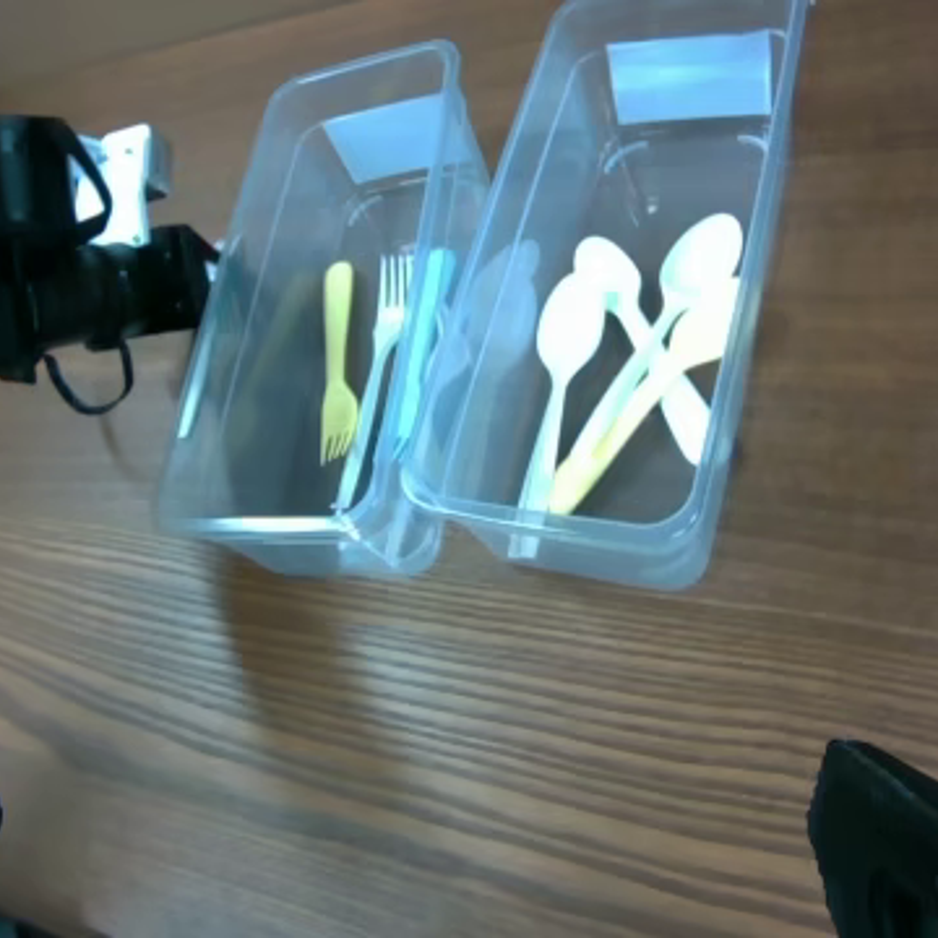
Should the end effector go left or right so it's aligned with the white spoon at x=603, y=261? Right
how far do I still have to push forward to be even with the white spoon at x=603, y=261 42.1 cm
